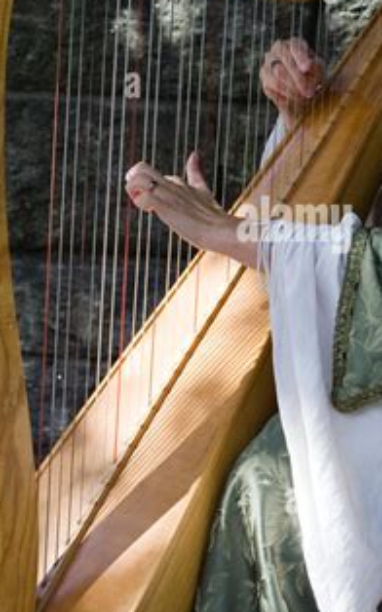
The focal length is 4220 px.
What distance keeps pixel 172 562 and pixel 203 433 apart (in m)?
0.31

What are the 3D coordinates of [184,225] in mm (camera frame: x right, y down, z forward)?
(-9, -110, 5760)

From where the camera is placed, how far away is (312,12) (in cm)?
822

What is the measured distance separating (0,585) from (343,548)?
512 millimetres

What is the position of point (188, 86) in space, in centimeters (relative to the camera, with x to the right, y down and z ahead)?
(-1, -45, 868)

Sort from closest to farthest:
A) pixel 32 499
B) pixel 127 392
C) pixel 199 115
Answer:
pixel 32 499 → pixel 127 392 → pixel 199 115

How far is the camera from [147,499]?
5.94m

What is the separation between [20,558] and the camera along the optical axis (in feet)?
17.9

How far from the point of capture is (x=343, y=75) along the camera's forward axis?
6.80 metres

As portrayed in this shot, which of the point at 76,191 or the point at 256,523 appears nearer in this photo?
the point at 256,523

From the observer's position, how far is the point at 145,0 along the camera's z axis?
877cm

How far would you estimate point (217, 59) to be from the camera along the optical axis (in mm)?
8632

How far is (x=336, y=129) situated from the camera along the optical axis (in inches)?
259

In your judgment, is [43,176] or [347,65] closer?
[347,65]

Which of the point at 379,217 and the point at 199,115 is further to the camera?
the point at 199,115

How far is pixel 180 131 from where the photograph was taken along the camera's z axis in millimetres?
8590

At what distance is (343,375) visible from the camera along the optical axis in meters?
5.75

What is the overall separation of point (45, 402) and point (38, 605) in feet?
10.0

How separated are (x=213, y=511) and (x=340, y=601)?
28 cm

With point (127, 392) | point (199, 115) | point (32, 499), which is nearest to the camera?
point (32, 499)

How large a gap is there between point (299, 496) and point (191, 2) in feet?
10.0

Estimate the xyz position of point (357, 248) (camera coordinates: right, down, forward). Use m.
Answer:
(0.23, -0.08, 5.78)

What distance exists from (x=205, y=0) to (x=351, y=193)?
2264mm
